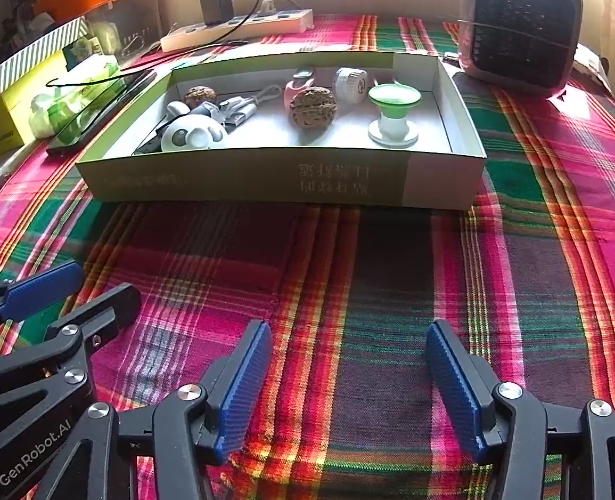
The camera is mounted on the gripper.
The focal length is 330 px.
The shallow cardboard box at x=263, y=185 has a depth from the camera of 16.1 centimeters.
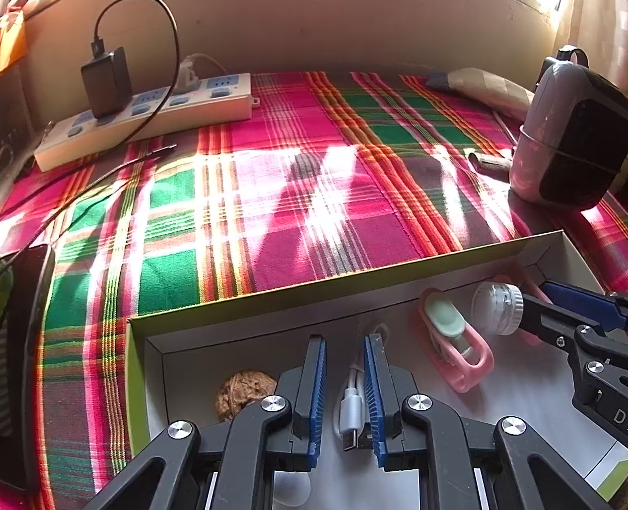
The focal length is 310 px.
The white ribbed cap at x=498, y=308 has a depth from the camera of 12.5 centimeters.
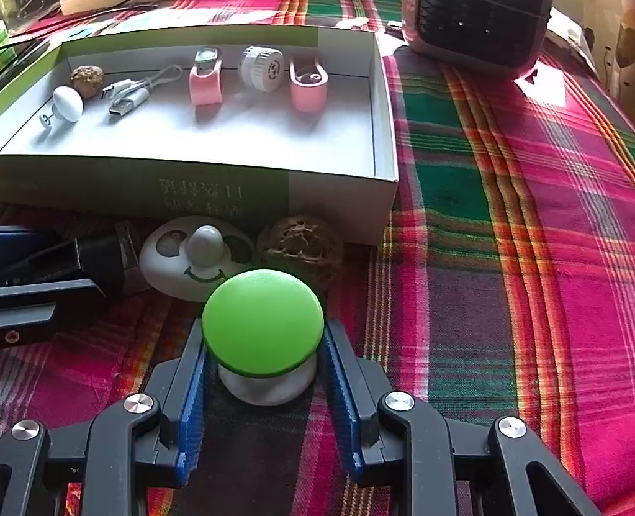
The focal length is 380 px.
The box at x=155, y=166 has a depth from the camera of 12.7 centimeters.
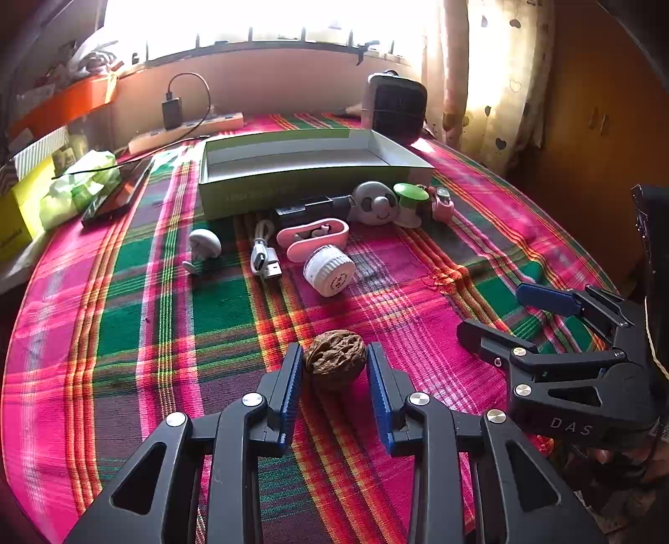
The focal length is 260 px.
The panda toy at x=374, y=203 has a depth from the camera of 20.7 centimeters.
